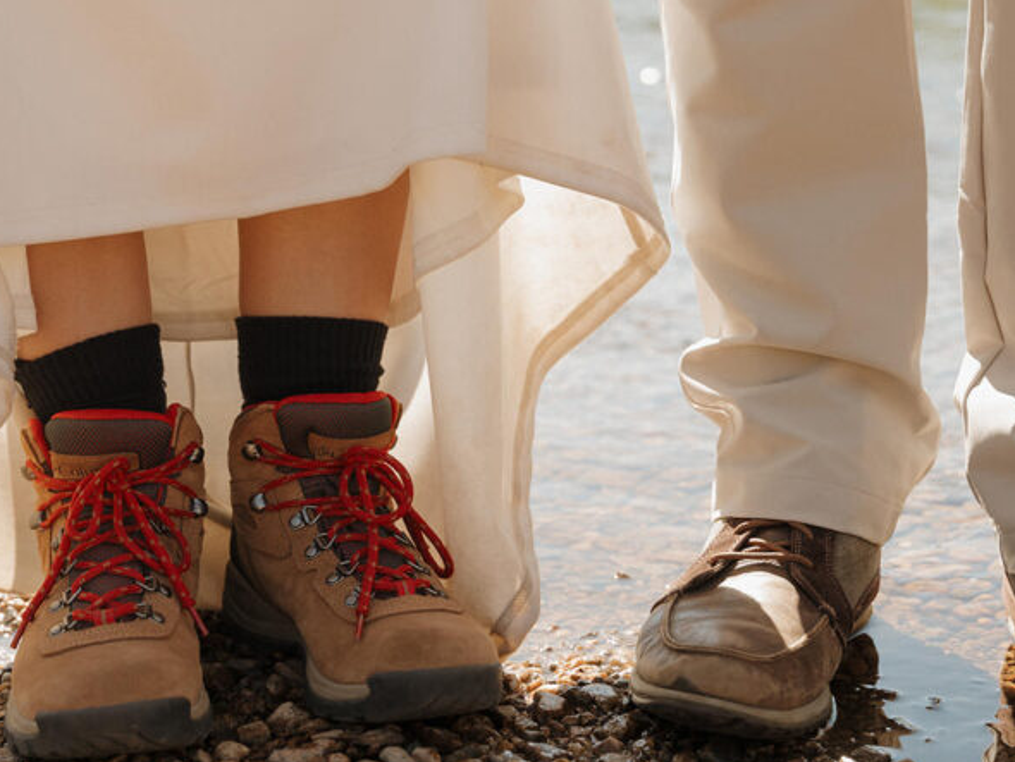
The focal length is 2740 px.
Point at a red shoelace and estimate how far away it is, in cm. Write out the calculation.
Pixel: (365, 522)
Endpoints: (265, 441), (436, 590)
Apparent span = √((436 - 265)² + (590 - 441)²) = 227 px
True span ≈ 12.4 cm
Distance = focal length × true span / apparent span = 2740 × 12.4 / 227 = 149.7 cm
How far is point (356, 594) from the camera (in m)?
1.46
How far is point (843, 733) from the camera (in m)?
1.47
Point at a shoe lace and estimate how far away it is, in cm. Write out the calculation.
Pixel: (121, 532)
Endpoints: (14, 644), (193, 446)
Apparent span = √((193 - 14)² + (644 - 446)²) = 267 px
True span ≈ 14.2 cm
Distance = focal length × true span / apparent span = 2740 × 14.2 / 267 = 145.7 cm
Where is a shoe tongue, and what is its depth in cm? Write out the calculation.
Pixel: (107, 439)
Endpoints: (47, 442), (174, 434)
Apparent span = √((174 - 47)² + (442 - 434)²) = 127 px
True span ≈ 6.8 cm
Distance = focal length × true span / apparent span = 2740 × 6.8 / 127 = 146.7 cm
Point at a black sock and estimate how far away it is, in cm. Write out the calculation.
Pixel: (98, 375)
Endpoints: (23, 387), (162, 363)
Apparent span = √((162 - 23)² + (387 - 363)²) = 141 px
True span ≈ 7.5 cm
Distance = focal length × true span / apparent span = 2740 × 7.5 / 141 = 145.7 cm
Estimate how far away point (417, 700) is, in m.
1.44
